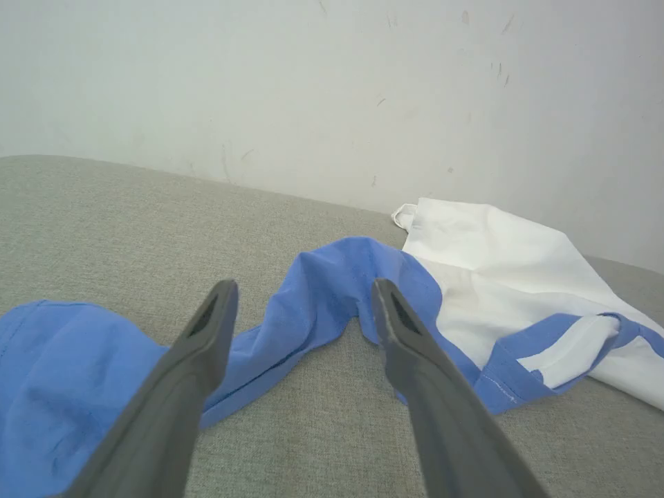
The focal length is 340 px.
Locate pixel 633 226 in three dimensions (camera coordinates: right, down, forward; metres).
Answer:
(0.607, -0.045, 0.692)

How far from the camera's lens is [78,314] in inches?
7.34

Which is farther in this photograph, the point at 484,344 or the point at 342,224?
the point at 342,224

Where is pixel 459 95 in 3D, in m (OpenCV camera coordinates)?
(0.198, -0.240, 0.532)

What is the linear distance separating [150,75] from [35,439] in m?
0.518

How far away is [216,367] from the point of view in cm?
8.1

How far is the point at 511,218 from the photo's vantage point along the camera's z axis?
33.9cm

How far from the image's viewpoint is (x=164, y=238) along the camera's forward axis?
0.964 feet

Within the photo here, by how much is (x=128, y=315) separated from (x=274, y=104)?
41.8 cm

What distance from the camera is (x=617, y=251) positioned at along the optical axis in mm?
729

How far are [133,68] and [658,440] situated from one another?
718mm

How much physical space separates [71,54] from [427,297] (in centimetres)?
60.9

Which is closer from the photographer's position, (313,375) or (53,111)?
(313,375)

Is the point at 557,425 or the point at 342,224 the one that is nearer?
the point at 557,425

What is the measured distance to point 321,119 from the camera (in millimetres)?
545

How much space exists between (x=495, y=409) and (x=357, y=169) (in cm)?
45.3

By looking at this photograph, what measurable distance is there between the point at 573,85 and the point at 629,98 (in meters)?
0.106

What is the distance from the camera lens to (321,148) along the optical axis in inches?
22.62

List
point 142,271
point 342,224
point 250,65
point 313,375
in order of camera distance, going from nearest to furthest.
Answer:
point 313,375 → point 142,271 → point 342,224 → point 250,65

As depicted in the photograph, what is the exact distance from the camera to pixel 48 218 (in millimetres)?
285

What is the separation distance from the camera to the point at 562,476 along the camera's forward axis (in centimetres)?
20.1

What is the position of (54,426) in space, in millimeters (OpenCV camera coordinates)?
(-134, 86, 154)

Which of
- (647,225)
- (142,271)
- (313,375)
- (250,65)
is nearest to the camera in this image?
(313,375)
